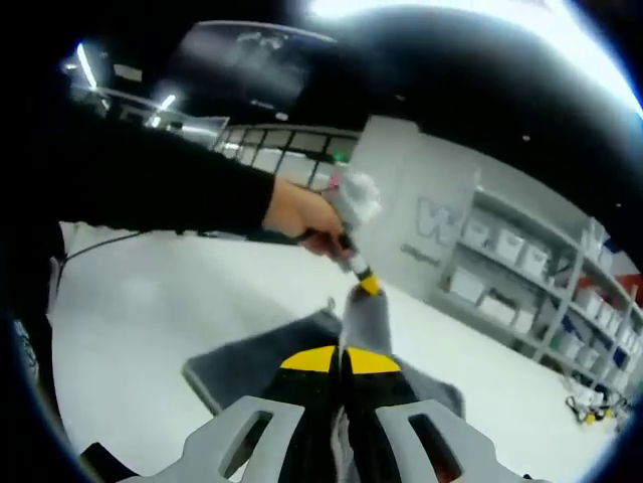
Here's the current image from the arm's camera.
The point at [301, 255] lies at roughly 93.4 centimetres from the camera.
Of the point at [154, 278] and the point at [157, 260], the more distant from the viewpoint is the point at [157, 260].
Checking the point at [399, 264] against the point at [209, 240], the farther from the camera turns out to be the point at [399, 264].
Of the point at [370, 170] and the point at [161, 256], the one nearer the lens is the point at [161, 256].
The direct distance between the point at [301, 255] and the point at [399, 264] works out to 205.5 centimetres.
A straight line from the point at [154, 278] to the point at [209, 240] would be 32.4 centimetres long.
